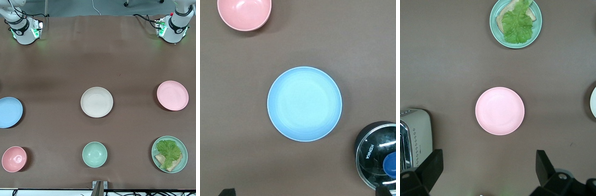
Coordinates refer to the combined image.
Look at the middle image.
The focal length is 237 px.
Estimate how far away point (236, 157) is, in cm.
66.1
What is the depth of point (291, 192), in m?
0.662
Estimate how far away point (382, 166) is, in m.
0.501
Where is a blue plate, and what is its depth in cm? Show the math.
Location: (304, 104)
Opposite edges: (304, 66), (304, 141)
Size in pixels = 141 − 66 = 75 px
True size ≈ 20.1 cm
Distance from the camera = focal length × true size ÷ size in pixels = 237 × 20.1 ÷ 75 = 63.5 cm
